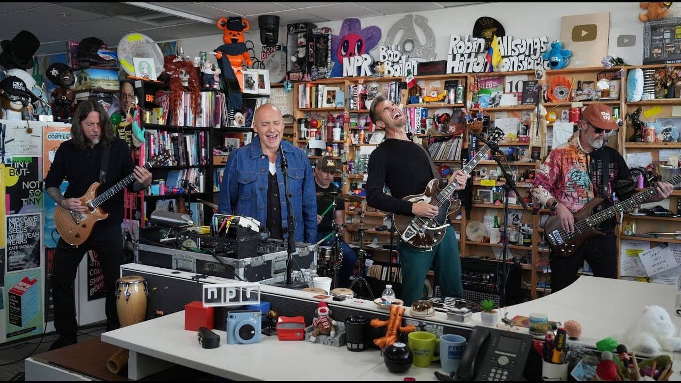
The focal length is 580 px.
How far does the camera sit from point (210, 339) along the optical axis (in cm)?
203

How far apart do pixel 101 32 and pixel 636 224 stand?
23.2ft

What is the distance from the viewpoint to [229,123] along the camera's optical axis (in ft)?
20.9

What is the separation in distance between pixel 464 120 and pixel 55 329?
416cm

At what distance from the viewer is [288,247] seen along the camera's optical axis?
2.79 metres

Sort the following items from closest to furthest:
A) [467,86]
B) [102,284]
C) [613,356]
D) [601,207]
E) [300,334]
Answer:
[613,356], [300,334], [601,207], [102,284], [467,86]

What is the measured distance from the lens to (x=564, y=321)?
233 cm

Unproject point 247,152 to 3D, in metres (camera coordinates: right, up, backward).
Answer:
(-0.56, 0.23, -3.50)

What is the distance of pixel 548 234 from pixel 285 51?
4.17m

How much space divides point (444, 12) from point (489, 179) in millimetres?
1809

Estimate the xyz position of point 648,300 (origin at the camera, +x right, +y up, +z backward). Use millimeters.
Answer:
(1451, -512, -2748)

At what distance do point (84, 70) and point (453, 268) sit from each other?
3894 millimetres

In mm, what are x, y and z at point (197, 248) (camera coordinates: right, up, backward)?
(-696, -276, -2830)

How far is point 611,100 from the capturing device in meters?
5.17

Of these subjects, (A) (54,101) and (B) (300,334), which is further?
(A) (54,101)

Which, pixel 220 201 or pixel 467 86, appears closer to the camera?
pixel 220 201

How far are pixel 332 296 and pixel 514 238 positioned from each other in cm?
386

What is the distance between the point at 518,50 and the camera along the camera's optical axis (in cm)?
562

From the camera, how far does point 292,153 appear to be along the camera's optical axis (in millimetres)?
3545

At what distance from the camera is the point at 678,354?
1834mm

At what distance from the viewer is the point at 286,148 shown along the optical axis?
3561 millimetres

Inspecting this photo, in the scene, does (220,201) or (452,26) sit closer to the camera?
(220,201)

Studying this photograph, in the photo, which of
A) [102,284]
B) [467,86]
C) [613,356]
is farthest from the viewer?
[467,86]
